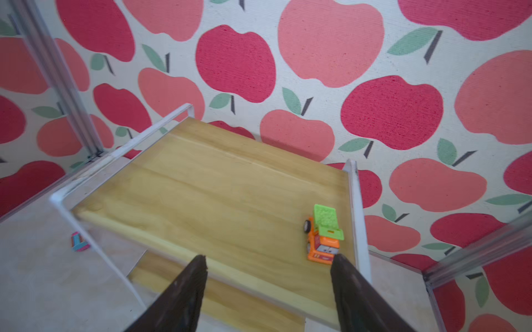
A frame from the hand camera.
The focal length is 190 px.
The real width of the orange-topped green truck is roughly 43mm.
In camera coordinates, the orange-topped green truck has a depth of 185mm.
